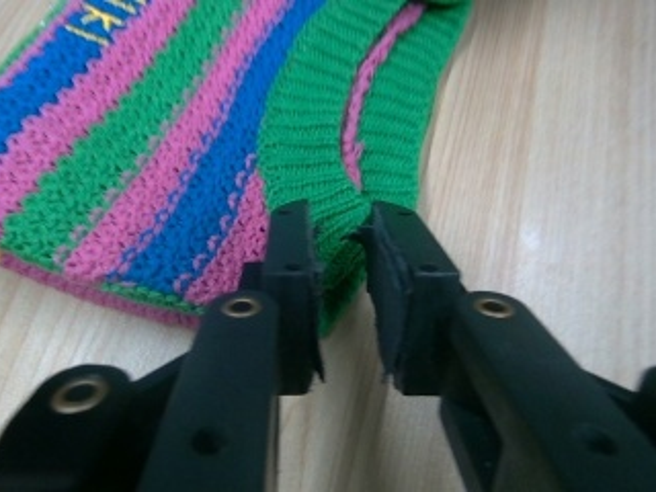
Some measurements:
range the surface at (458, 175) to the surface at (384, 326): 6.4 cm
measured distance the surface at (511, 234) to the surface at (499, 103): 4.7 cm
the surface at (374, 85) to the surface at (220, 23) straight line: 5.4 cm
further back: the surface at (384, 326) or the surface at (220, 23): the surface at (220, 23)
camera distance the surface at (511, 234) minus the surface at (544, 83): -2.3 cm
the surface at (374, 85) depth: 14.1 cm
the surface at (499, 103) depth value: 14.4 cm
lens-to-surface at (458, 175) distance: 13.2 cm
